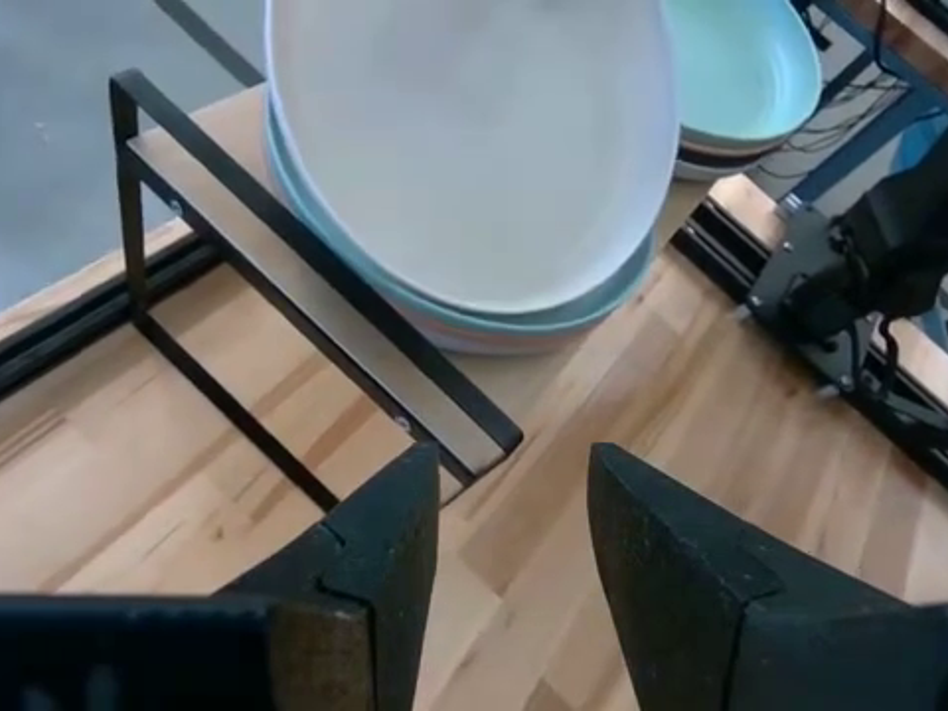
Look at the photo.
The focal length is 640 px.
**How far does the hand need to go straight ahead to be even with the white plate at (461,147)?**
I'd say 0.206 m.

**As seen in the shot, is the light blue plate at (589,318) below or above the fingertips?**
In the shot, the light blue plate at (589,318) is above the fingertips.

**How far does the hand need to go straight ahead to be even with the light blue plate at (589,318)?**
I'd say 0.169 m.

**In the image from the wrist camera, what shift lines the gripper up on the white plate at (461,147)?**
0.012 m to the left and 0.048 m up should do it.

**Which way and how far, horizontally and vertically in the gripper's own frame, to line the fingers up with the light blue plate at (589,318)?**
To line the gripper up with the light blue plate at (589,318) in its own frame, it should move 0.043 m to the right and 0.022 m down.

